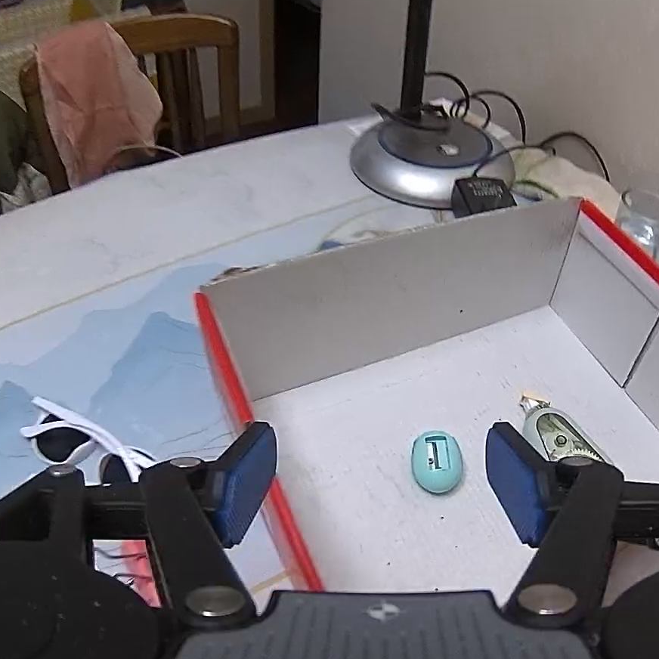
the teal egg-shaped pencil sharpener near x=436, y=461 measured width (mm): 33
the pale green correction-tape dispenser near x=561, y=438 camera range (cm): 35.7
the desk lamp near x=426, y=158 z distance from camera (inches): 23.0
